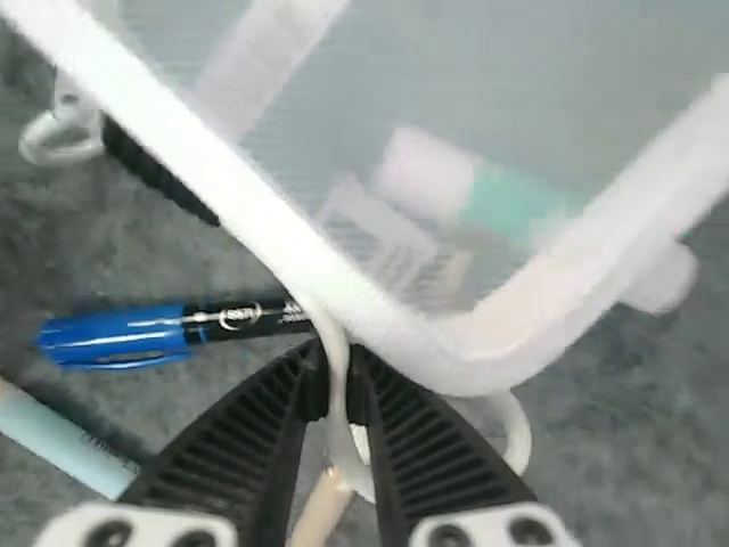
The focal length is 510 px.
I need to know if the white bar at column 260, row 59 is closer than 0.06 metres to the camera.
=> No.
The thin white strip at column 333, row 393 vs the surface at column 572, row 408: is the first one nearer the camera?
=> Yes.
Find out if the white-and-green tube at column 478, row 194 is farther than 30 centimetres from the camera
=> No.
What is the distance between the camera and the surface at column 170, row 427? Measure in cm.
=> Roughly 16.2 centimetres.
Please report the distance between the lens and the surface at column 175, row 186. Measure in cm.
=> Roughly 14.0 centimetres.
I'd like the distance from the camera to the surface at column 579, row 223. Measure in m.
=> Roughly 0.138 metres.
